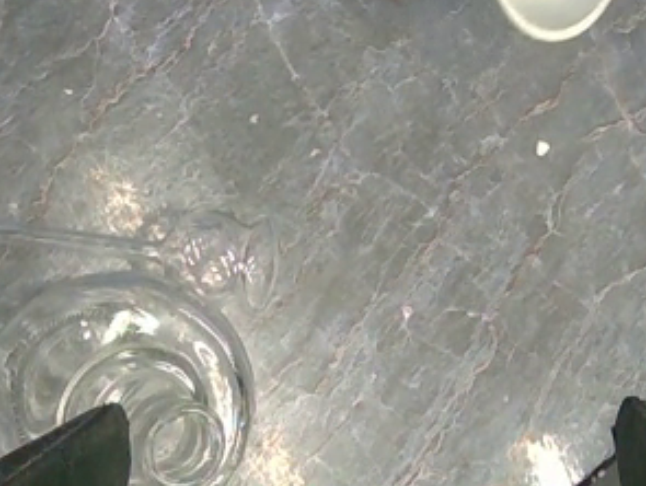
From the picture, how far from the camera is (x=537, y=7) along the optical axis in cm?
28.4

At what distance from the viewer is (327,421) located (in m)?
0.323

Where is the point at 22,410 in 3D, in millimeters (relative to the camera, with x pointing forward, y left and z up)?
(270, 93, -52)

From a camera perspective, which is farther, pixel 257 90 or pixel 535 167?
pixel 535 167

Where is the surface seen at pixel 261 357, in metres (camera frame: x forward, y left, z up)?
(0.310, 0.022, -0.042)

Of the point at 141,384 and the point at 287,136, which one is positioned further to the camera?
the point at 287,136

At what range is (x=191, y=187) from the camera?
296mm

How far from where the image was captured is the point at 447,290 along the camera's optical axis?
35.0 cm

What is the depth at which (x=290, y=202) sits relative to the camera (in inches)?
12.37

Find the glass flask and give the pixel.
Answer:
[130,386]

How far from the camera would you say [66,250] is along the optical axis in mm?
276

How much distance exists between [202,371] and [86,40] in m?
0.114

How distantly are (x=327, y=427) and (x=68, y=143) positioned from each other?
137 mm

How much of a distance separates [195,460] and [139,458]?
0.021 m

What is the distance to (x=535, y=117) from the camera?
14.60 inches

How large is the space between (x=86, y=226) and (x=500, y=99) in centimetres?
17.9

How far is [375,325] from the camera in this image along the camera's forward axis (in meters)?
0.333

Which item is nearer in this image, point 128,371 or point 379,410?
point 128,371
